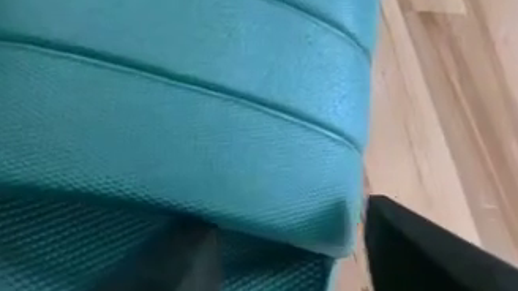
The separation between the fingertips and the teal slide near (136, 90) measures 4.4 cm.
